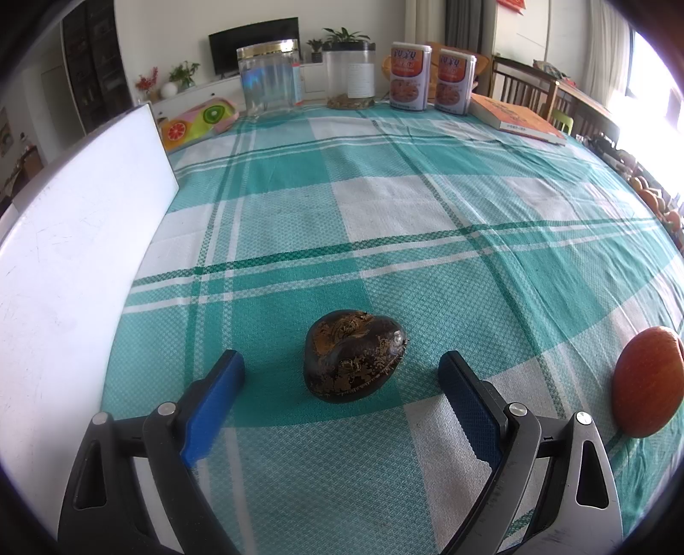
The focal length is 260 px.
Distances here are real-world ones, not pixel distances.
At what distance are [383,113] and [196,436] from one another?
0.428 metres

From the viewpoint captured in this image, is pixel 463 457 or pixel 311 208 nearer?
pixel 463 457

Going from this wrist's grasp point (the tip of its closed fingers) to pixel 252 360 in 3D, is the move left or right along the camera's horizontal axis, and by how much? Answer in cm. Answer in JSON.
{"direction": "left", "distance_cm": 4.1}

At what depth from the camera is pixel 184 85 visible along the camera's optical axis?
1762 mm

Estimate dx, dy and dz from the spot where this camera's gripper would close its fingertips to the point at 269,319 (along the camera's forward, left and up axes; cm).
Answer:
(0.3, 3.6, 1.6)

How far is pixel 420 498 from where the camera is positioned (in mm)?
78

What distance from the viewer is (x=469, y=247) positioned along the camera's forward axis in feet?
0.524

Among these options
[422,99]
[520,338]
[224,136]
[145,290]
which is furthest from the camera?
[422,99]

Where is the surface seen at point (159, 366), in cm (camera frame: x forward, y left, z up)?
(11.4, 9.8, -4.6)

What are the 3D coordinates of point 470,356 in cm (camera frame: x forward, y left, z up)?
(11.5, -6.5, -3.6)

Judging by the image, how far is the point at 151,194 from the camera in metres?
0.175

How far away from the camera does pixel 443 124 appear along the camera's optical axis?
0.318m

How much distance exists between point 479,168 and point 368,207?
0.151 metres

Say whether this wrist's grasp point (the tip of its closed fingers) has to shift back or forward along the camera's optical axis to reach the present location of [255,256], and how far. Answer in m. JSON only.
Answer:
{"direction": "forward", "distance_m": 0.031}

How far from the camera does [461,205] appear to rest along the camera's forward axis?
7.43 inches

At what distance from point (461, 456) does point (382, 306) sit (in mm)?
85

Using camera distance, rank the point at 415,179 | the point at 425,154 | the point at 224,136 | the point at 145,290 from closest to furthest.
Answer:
the point at 145,290 < the point at 415,179 < the point at 425,154 < the point at 224,136

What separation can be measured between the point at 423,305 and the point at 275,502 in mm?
120

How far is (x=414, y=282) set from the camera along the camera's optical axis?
144 mm

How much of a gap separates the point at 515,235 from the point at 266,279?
0.595 feet

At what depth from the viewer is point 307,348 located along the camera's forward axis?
4.00 inches

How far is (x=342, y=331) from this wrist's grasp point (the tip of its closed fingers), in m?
0.036

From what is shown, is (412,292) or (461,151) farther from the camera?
(461,151)

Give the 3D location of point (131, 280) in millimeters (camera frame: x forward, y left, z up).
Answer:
(149, 152, 2)

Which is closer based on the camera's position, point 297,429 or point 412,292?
point 297,429

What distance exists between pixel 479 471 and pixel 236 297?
15.3cm

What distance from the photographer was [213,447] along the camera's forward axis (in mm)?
92
